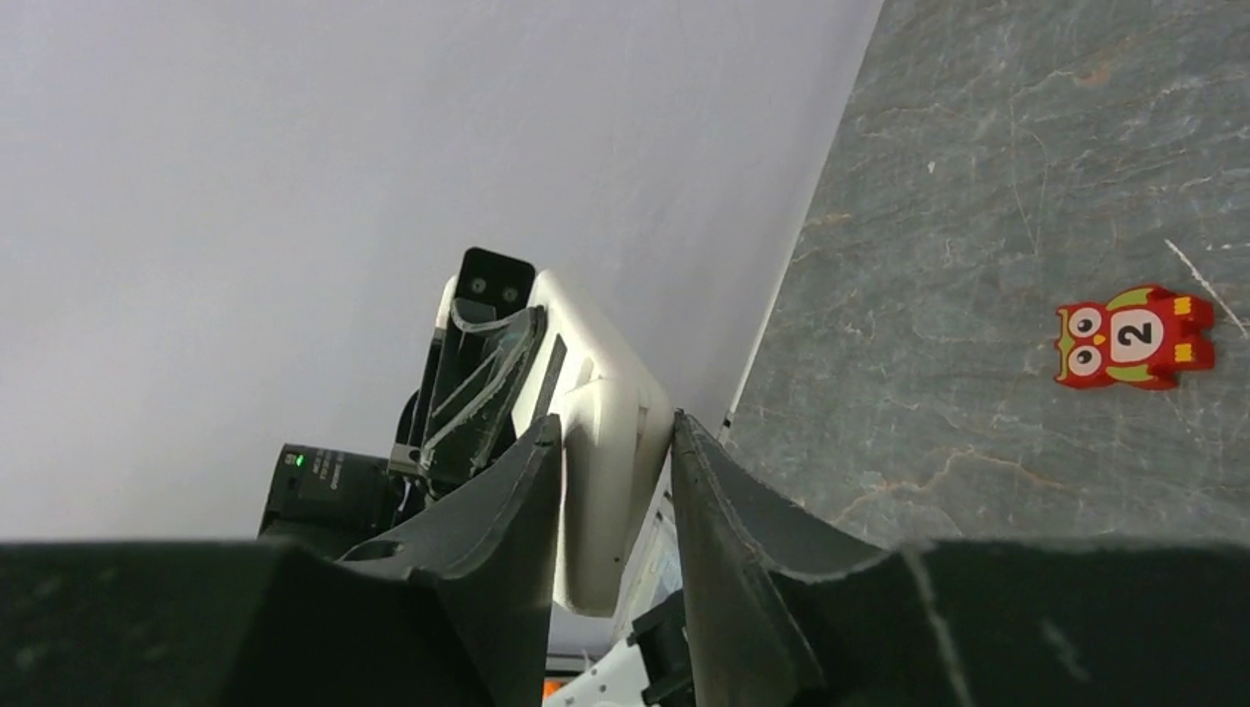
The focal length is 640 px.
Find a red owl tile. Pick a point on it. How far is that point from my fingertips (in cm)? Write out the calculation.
Where the fingertips would meet: at (616, 428), depth ≈ 14.9 cm
Red owl tile: at (1131, 339), depth ≈ 34.4 cm
Ahead = object depth - fingertip depth = 34.4 - 14.9 = 19.5 cm
Right of the fingertips ≈ 27.9 cm
Down from the fingertips ≈ -2.5 cm
Straight-line distance = √(ahead² + right² + down²) = √(19.5² + 27.9² + (-2.5)²) = 34.1 cm
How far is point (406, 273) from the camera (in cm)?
63.8
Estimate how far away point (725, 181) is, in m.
0.717
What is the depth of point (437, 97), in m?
0.601
